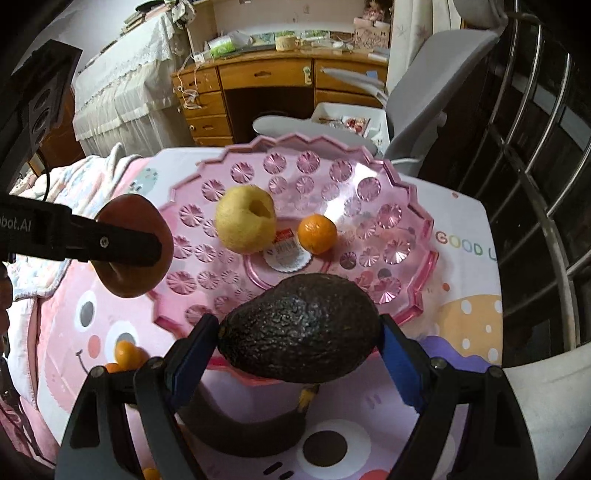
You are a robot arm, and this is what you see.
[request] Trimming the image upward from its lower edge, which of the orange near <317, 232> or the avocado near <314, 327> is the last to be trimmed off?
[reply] the orange
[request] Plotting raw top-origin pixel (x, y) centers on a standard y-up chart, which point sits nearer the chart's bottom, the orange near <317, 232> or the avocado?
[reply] the orange
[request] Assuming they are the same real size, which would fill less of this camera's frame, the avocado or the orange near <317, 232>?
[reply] the orange
